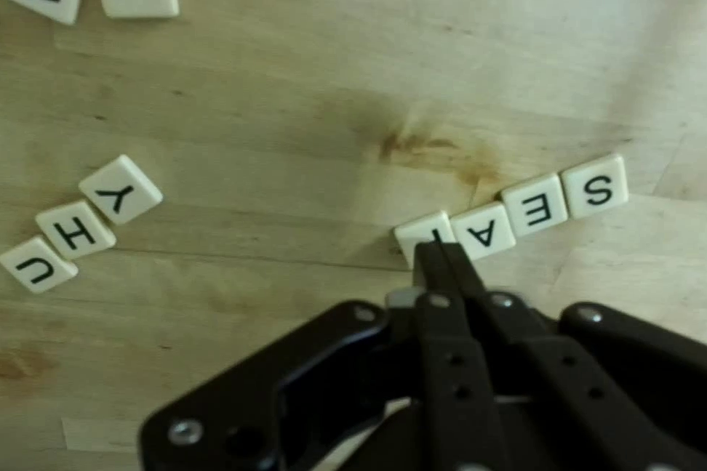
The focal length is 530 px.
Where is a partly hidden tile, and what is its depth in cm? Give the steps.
Position in the image: (420, 232)
Edges: (400, 248), (450, 223)
Span in pixels = sqrt((450 - 400)^2 + (248 - 223)^2) = 56 px
Real span: about 1.9 cm
Distance from the camera = focal length * real span / span in pixels = 530 * 1.9 / 56 = 18.0 cm
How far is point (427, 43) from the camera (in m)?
0.150
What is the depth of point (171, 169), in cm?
16.9
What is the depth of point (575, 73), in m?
0.157
